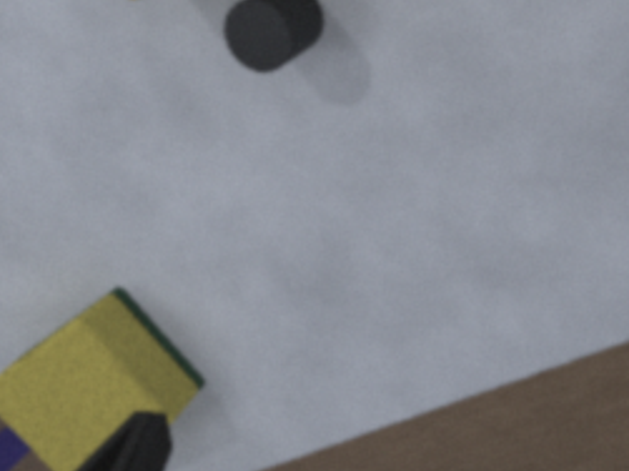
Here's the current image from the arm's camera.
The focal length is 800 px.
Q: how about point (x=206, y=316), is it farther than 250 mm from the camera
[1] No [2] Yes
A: 2
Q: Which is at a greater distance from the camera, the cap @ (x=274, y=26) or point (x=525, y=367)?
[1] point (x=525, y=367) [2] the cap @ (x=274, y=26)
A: 1
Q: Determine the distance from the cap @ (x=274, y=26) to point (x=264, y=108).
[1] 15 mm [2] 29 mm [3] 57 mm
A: 3
